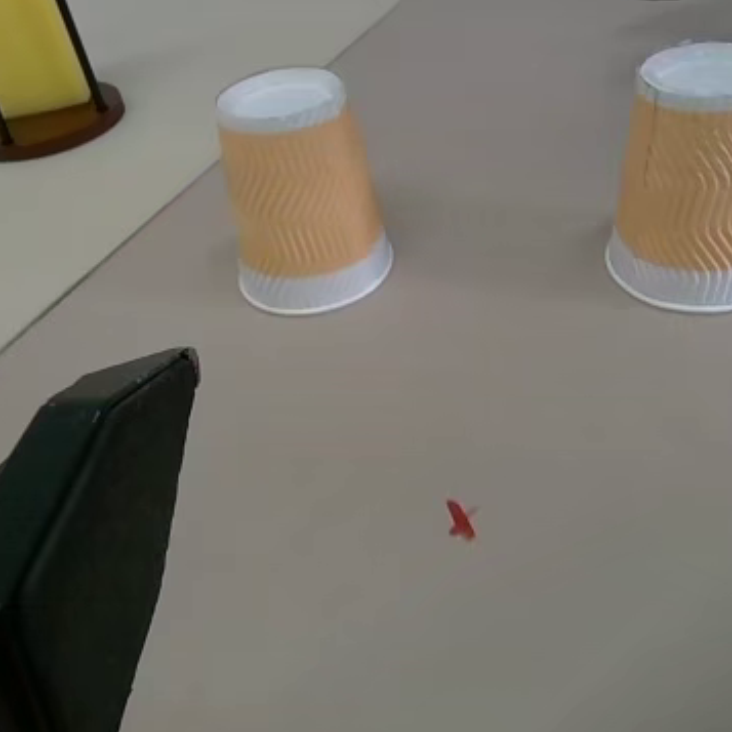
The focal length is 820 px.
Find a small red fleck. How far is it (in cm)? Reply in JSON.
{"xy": [462, 517], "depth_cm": 24.8}
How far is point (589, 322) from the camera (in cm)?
31.2
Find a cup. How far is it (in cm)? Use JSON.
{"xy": [698, 222], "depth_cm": 29.4}
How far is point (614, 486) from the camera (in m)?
0.249
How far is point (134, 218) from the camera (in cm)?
42.5
